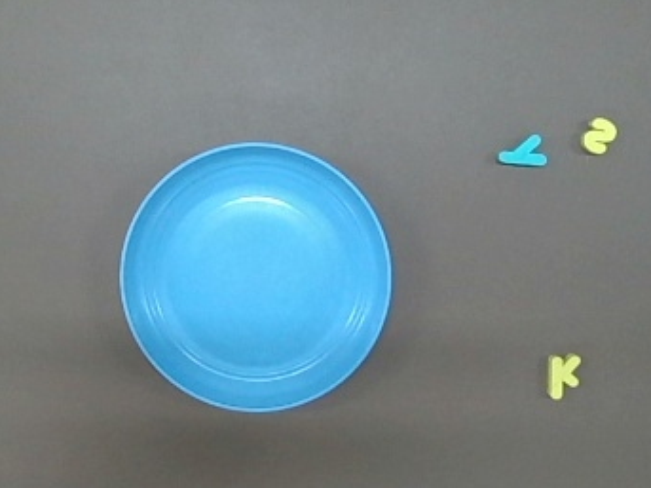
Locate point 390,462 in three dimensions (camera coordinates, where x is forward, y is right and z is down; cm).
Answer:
(57.6, 4.9, 17.0)

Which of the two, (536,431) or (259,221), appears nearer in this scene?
(259,221)

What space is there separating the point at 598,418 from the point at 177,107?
1.308ft

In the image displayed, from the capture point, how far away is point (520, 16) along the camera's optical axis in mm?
557

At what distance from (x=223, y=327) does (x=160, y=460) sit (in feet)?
0.393

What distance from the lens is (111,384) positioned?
555 mm

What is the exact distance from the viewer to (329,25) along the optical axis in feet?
1.792

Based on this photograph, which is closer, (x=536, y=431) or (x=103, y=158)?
(x=103, y=158)

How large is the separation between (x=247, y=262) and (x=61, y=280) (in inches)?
5.68

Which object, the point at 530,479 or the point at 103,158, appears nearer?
the point at 103,158

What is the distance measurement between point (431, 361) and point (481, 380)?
4.1 centimetres

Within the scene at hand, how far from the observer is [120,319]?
0.551m

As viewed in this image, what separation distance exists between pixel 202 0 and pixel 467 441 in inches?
15.29

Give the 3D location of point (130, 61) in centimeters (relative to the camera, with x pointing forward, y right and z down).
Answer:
(53.6, -14.5, -13.5)

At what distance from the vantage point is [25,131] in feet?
1.752

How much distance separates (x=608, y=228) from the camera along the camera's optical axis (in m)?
0.575

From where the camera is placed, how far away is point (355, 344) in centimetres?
54.8

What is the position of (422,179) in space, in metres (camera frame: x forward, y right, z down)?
(0.561, 0.070, -0.048)

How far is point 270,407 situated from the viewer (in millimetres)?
544

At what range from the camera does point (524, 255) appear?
0.571 m

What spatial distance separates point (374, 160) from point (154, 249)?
176 mm
